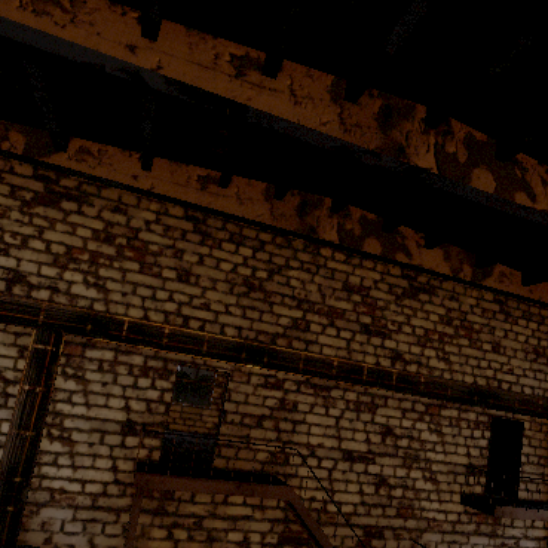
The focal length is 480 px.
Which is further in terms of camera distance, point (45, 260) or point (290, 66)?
point (45, 260)

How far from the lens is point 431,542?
37.4 feet

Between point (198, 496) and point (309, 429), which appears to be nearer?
point (198, 496)

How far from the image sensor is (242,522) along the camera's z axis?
10403mm

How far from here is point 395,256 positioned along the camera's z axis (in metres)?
12.5

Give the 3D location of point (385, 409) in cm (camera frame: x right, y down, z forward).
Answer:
(296, 355, 1190)

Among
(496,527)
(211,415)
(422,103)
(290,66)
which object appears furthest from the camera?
(211,415)

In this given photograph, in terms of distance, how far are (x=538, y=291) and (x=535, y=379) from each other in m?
2.64

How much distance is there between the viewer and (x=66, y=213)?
11025 mm

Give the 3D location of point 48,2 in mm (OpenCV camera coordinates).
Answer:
(-2840, -3432, 6969)

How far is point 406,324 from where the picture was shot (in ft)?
41.3

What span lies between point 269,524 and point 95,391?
4.95 metres

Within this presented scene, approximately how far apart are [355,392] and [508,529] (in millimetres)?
6127

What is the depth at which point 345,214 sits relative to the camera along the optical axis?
1236cm

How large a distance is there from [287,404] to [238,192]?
205 inches

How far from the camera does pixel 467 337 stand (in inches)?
512

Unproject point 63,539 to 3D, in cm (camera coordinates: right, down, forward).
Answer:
(-425, 541, 950)

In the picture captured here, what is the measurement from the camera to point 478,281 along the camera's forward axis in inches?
513

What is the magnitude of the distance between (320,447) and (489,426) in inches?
204

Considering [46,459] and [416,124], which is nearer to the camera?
[416,124]

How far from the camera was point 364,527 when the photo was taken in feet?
36.3

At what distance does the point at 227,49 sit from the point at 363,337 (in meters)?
7.39

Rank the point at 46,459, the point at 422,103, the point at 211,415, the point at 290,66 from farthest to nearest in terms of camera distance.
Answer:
1. the point at 211,415
2. the point at 46,459
3. the point at 422,103
4. the point at 290,66
